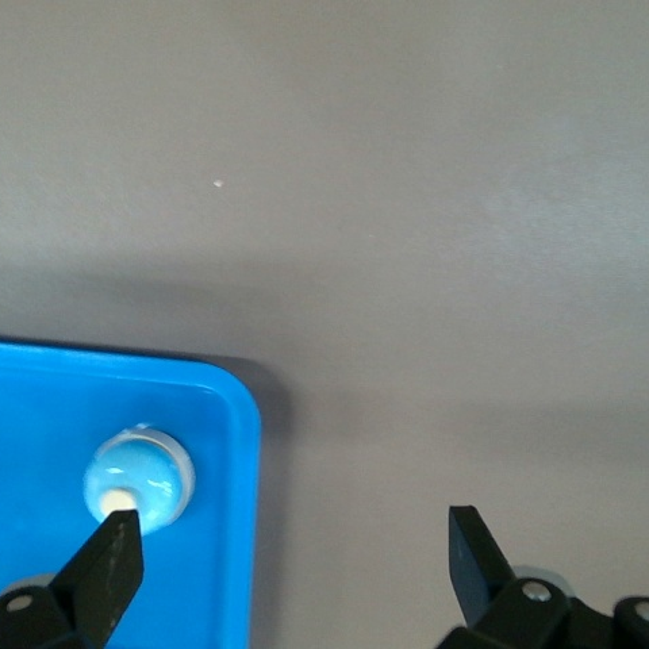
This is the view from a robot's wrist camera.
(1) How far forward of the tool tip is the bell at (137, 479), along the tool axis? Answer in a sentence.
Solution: The bell at (137, 479) is 13.9 centimeters ahead.
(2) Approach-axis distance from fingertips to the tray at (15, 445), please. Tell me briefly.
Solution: 18.0 centimeters in the pointing direction.
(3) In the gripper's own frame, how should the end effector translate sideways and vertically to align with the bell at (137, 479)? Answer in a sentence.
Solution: The sideways and vertical offset from the gripper's axis to the bell at (137, 479) is 10.1 centimeters to the left and 4.6 centimeters down.
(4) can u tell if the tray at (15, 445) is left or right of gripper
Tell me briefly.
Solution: Left, as far as I can tell.
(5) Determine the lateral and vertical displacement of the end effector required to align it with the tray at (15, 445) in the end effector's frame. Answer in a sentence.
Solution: The gripper should go 19.6 centimeters to the left and 4.0 centimeters down.
